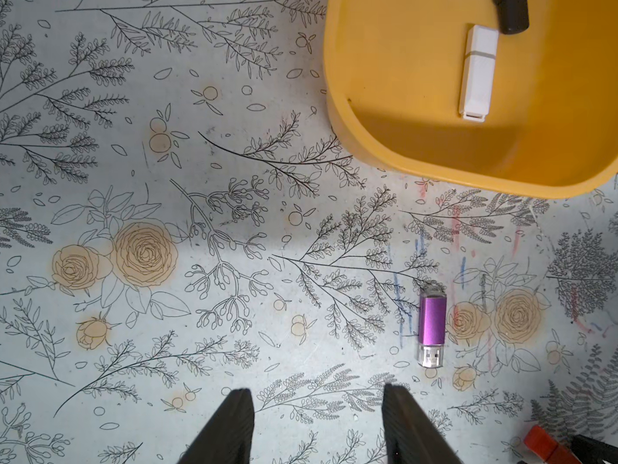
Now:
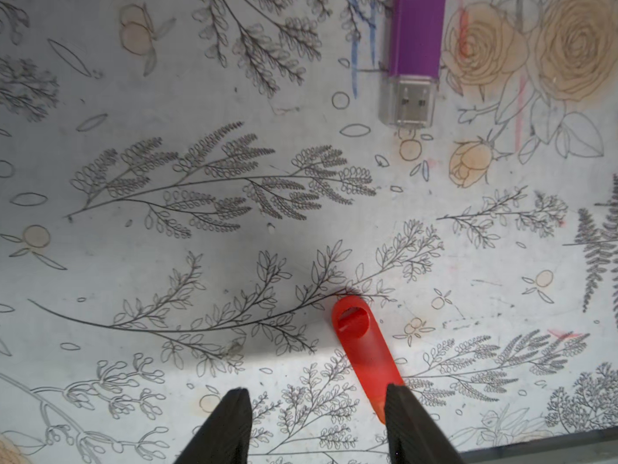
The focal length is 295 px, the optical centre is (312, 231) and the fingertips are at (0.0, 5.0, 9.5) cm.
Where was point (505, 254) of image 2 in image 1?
[490, 428]
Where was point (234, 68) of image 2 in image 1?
[342, 338]
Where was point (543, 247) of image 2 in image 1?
[512, 423]
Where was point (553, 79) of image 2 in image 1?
[506, 333]
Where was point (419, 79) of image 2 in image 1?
[435, 345]
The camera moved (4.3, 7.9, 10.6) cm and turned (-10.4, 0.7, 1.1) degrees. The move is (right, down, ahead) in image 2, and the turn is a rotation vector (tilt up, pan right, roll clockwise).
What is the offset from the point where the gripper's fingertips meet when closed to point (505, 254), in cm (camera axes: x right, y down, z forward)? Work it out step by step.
Same point in image 1: (490, 428)
Lens distortion: small, but non-square pixels can throw off triangulation
Estimated depth ≈ 12.5 cm
Right of the camera = (x - centre x) * depth / focal length = (505 - 312) * 12.5 / 295 = 8.2 cm
Down from the camera = (y - centre y) * depth / focal length = (254 - 231) * 12.5 / 295 = 1.0 cm
From the fingertips = (right, down, depth) - fingertips = (8.2, 1.0, 12.5) - (0.0, 5.0, 9.5) = (8.2, -4.0, 3.0) cm
Between the fingers? no
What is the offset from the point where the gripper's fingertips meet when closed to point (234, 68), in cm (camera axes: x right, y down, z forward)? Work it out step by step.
Same point in image 1: (342, 338)
Lens distortion: small, but non-square pixels can throw off triangulation
Estimated depth ≈ 9.6 cm
Right of the camera ≈ -2.6 cm
Down from the camera ≈ -5.0 cm
From the fingertips = (right, down, depth) - fingertips = (-2.6, -5.0, 9.6) - (0.0, 5.0, 9.5) = (-2.6, -10.0, 0.1) cm
Between the fingers? no
